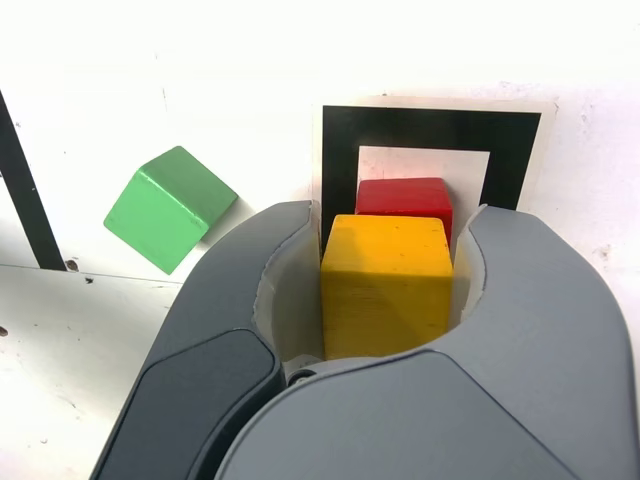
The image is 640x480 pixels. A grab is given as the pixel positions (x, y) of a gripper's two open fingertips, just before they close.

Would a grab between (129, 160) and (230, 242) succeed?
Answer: Yes

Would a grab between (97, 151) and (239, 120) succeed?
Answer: No

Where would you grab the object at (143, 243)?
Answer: [[133, 160], [229, 238]]

